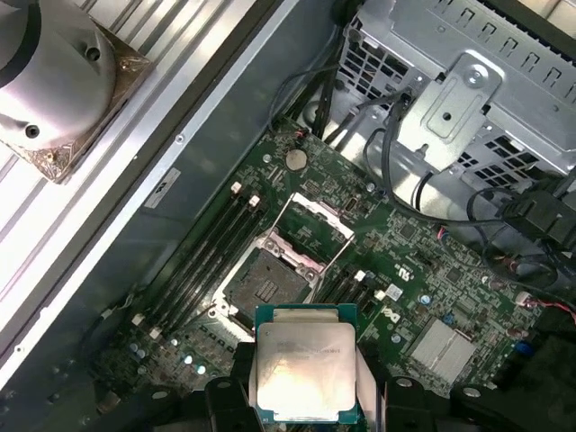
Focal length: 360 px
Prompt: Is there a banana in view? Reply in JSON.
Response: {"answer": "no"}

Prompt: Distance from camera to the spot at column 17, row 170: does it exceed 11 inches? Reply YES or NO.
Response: YES

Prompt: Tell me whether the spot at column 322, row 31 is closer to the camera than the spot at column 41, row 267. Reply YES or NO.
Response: YES

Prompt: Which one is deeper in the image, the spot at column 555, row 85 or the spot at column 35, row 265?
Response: spot at column 35, row 265

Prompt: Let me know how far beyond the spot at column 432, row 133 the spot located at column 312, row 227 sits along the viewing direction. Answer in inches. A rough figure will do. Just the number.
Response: 3

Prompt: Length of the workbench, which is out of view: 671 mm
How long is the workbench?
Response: The workbench is 671 mm long.

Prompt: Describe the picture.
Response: A gripper holds a square metal-topped chip over a green circuit board inside a metal computer case with black cables.

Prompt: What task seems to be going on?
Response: A gripper seems to be placing a processor into, or removing it from, a socket on a circuit board.

